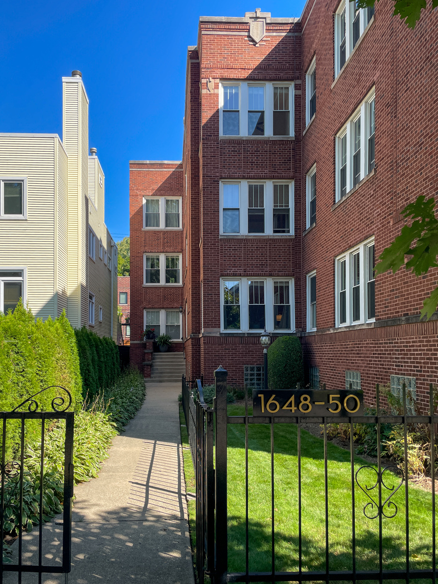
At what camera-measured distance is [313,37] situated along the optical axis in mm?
15633

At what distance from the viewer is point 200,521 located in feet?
13.8

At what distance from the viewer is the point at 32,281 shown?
17.7 m

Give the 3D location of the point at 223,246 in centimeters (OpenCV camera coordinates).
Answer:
(16, -157, 1735)

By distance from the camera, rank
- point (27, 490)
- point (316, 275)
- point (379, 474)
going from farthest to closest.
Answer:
1. point (316, 275)
2. point (27, 490)
3. point (379, 474)

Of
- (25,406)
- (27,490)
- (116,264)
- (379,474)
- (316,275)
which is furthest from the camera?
(116,264)

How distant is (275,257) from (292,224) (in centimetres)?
130

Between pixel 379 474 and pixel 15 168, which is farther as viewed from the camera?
pixel 15 168

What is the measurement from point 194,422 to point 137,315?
76.4ft

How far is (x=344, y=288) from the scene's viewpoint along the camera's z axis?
13.0m

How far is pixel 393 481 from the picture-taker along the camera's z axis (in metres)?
6.47

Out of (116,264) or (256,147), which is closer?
(256,147)

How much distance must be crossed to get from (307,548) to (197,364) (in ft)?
46.5

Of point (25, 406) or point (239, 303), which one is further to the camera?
point (239, 303)

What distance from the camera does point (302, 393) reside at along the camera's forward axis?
350 cm

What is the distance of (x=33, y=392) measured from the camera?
8.61 m

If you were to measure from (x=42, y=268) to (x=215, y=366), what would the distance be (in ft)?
23.1

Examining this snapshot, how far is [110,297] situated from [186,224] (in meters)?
10.2

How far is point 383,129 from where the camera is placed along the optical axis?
1015 cm

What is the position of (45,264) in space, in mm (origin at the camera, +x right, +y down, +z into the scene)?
(-6132, -959, 17846)

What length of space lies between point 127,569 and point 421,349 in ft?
19.7

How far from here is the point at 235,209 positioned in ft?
57.7

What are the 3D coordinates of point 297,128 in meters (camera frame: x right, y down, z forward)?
(2.71, -5.67, 17.42)
